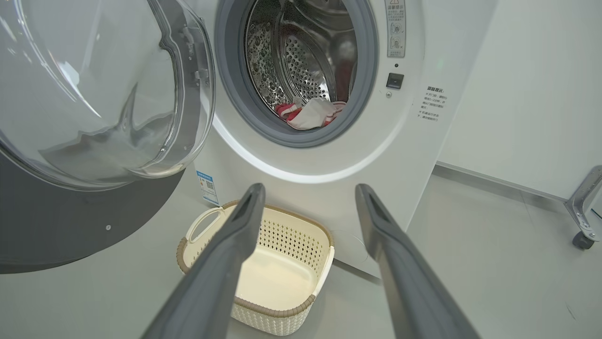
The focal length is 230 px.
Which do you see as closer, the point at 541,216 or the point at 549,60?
the point at 549,60

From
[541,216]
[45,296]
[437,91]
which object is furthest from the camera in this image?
[541,216]

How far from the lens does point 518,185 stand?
846mm

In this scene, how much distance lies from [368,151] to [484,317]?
493mm

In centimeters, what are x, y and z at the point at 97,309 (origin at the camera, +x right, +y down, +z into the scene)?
(-43.2, 26.4, 46.8)

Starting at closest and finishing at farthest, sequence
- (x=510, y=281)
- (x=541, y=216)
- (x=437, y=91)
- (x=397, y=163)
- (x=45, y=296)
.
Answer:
1. (x=437, y=91)
2. (x=397, y=163)
3. (x=45, y=296)
4. (x=510, y=281)
5. (x=541, y=216)

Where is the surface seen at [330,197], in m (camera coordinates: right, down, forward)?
(0.063, 0.024, 0.485)

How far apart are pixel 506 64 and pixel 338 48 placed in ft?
1.728

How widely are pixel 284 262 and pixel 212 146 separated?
348 mm

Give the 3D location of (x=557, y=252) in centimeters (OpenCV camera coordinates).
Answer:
(82.0, 21.6, 69.3)

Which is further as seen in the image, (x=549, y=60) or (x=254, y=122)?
(x=549, y=60)

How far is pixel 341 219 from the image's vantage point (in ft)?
1.660

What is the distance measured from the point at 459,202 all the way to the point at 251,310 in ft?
2.791

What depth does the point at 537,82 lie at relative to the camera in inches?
26.36

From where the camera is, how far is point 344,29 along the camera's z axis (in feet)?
2.075

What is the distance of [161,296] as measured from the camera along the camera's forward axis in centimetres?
50.3

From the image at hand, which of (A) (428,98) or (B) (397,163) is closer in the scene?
(A) (428,98)

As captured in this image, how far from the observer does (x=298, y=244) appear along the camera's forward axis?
578mm

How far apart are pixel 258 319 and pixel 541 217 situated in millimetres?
1069

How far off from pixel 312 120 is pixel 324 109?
3.5cm

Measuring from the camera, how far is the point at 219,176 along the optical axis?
0.622 metres

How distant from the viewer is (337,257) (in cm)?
58.1

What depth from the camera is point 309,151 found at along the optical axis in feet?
1.553
